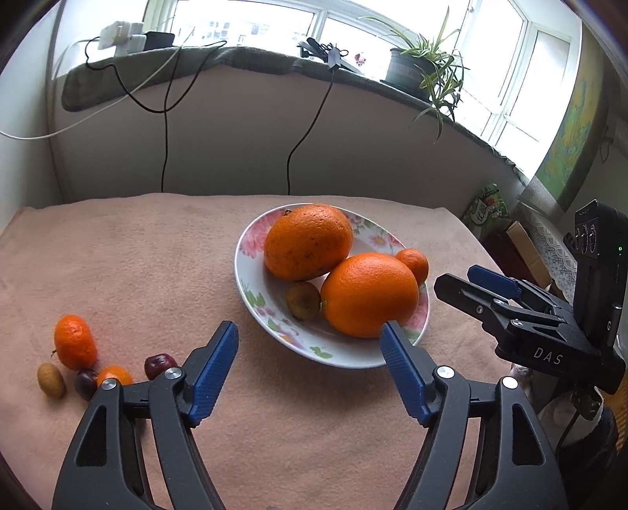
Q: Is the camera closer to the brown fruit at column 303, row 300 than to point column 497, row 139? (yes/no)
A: yes
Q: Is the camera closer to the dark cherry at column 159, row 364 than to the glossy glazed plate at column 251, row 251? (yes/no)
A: yes
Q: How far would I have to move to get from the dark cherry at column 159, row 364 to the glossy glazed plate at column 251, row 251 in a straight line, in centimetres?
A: The real-world distance between the dark cherry at column 159, row 364 and the glossy glazed plate at column 251, row 251 is approximately 11.5 centimetres.
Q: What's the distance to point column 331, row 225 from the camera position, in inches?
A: From the lens, point column 331, row 225 is about 6.8 inches away.
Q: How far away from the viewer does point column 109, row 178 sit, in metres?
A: Point column 109, row 178 sits 0.311 metres from the camera.
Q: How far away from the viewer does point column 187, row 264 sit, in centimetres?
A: Point column 187, row 264 is at a depth of 19.9 centimetres.
